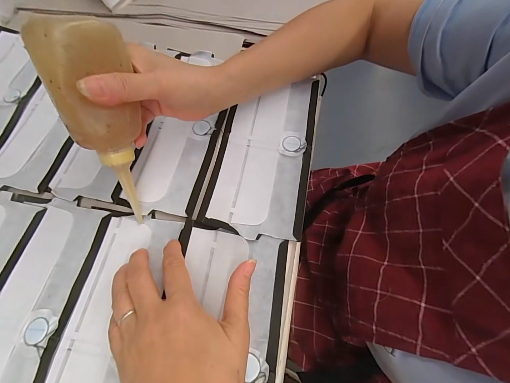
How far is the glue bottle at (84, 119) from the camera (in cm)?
23.4
